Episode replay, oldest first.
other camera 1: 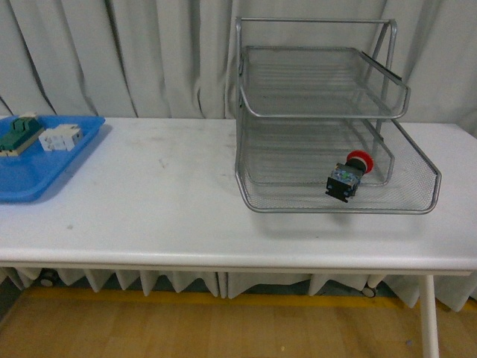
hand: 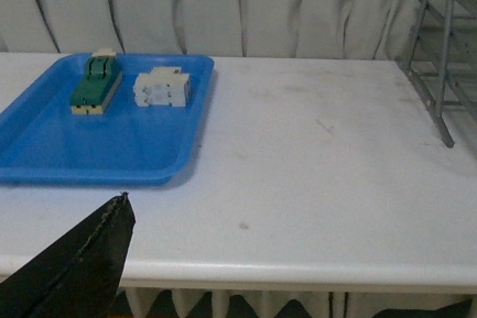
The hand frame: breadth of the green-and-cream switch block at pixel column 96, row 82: 0.052 metres
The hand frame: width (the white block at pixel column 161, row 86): 0.079 metres
